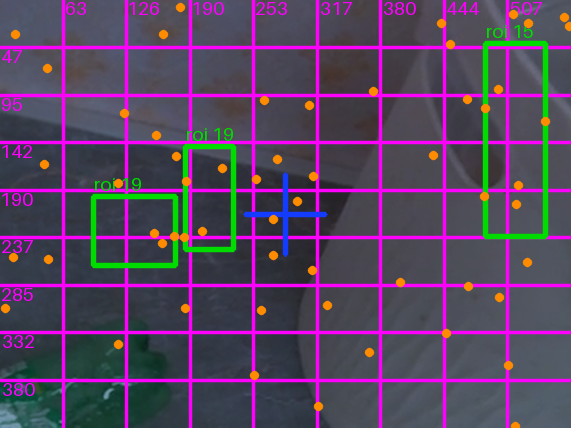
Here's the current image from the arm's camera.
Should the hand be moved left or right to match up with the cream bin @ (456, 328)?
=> right
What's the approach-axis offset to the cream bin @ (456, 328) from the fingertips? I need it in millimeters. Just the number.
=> 162
